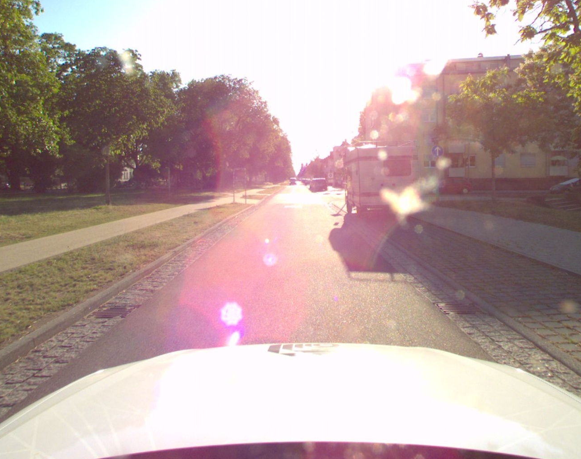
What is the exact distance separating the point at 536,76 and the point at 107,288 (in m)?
24.9

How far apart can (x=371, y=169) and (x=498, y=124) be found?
30.4ft

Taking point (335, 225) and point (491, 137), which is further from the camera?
point (491, 137)

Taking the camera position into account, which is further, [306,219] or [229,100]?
[229,100]

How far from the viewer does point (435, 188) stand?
38.5m

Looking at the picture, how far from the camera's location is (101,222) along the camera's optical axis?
14815 mm

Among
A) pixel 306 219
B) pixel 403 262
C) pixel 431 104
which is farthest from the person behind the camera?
pixel 431 104

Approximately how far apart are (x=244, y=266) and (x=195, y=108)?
3792cm

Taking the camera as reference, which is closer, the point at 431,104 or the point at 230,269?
the point at 230,269

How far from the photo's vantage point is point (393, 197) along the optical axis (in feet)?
50.0

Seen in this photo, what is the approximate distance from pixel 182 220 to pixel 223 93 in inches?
1353

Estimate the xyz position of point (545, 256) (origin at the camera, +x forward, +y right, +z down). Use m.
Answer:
(7.92, 4.63, 0.47)

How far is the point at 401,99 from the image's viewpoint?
50569 mm

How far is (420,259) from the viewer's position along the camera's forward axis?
27.2 ft

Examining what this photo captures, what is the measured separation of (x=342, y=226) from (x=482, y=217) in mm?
4828

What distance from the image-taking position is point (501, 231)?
36.8ft

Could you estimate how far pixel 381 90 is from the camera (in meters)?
50.6

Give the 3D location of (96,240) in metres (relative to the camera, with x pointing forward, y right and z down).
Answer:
(10.40, -4.54, 0.22)

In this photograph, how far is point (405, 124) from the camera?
5089 cm

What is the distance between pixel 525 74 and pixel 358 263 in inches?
860

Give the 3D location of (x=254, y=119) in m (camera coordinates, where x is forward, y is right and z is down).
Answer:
(48.38, -4.01, -12.34)

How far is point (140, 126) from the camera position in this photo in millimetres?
19804

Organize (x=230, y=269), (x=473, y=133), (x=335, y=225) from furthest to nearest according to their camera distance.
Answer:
(x=473, y=133)
(x=335, y=225)
(x=230, y=269)
